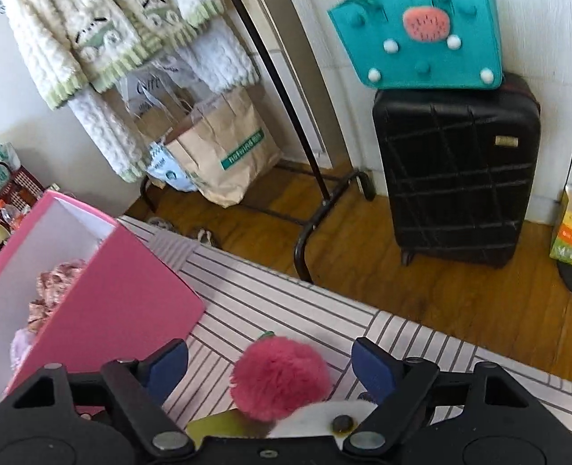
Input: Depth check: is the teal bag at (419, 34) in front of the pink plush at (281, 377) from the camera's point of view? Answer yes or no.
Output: no
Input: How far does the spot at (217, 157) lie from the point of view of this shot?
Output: 1043 millimetres or so.
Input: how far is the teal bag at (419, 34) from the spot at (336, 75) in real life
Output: Roughly 396 millimetres in a straight line.
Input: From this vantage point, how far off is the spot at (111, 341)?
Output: About 190 millimetres.
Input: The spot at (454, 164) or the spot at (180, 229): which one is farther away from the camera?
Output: The spot at (180, 229) is further away.
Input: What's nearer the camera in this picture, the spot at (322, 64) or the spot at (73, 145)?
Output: Going with the spot at (322, 64).
